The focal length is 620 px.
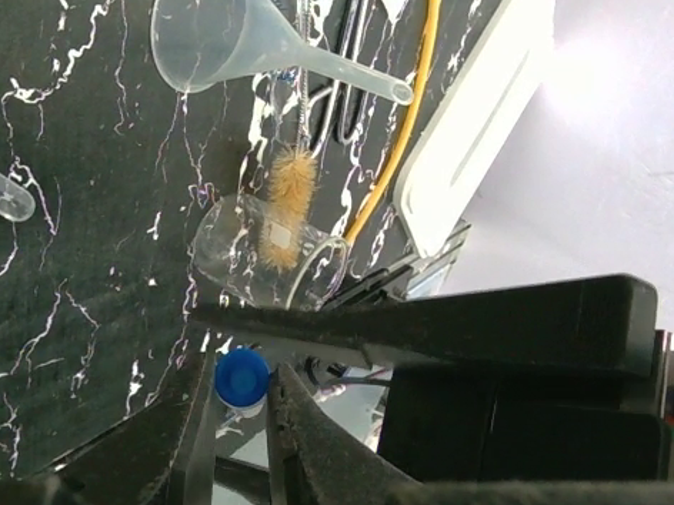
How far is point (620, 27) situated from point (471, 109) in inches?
9.62

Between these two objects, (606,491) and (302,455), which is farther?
(302,455)

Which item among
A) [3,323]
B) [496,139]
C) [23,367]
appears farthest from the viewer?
[496,139]

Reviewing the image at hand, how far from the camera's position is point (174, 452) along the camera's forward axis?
3.09 inches

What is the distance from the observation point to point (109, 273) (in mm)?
285

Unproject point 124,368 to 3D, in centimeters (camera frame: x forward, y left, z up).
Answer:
(33.2, 11.9, -6.5)

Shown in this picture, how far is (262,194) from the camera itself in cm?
37.5

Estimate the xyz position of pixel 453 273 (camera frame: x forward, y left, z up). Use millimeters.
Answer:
(929, -165, -31)

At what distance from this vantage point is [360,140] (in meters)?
0.468

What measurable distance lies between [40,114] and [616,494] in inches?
8.90

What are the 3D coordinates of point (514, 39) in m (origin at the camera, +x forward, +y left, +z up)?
(0.646, -0.171, 0.209)

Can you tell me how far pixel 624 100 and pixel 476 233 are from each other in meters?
0.237

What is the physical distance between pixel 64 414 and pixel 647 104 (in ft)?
2.333

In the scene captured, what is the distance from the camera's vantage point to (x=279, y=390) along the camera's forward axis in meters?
0.110

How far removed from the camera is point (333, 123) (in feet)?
1.362

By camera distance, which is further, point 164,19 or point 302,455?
point 164,19

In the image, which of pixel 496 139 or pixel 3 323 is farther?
pixel 496 139

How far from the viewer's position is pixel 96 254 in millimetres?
272

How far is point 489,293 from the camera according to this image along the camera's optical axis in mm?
162

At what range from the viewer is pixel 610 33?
751 mm

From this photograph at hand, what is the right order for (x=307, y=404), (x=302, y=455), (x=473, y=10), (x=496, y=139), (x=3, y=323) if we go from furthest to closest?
1. (x=496, y=139)
2. (x=473, y=10)
3. (x=3, y=323)
4. (x=307, y=404)
5. (x=302, y=455)

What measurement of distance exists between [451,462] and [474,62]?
479 mm

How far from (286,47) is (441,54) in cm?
30.4
